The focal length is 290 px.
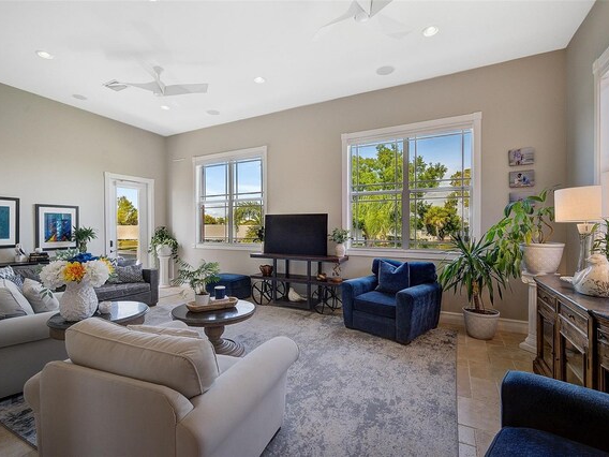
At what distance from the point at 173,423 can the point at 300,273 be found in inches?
155

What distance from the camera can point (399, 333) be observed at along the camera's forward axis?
3.14m

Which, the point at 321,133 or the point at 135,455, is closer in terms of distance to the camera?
the point at 135,455

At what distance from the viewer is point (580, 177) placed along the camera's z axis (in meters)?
3.05

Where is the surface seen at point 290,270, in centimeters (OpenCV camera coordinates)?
(-26, 73, 501)

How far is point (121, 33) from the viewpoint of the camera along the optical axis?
2951 mm

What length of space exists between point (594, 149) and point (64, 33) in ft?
17.2

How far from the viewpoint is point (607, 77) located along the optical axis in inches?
101

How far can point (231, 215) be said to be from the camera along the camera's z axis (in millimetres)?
5829

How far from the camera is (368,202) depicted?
455 cm

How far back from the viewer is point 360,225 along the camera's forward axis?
4.61 metres

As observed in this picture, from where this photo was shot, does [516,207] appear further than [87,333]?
Yes

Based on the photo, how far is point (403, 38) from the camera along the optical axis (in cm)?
308

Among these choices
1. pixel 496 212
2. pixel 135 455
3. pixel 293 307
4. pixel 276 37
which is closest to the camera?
pixel 135 455

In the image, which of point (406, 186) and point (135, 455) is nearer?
point (135, 455)

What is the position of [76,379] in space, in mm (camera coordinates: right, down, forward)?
(-983, 649, 1225)

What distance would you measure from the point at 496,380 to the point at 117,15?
469cm

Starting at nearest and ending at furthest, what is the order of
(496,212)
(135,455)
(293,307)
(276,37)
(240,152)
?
(135,455) < (276,37) < (496,212) < (293,307) < (240,152)

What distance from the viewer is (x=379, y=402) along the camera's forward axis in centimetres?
215

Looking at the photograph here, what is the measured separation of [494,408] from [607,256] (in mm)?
1344

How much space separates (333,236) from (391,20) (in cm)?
276

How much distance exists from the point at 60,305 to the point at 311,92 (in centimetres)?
398

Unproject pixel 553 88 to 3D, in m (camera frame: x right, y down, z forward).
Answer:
(2.87, -1.61, 3.43)
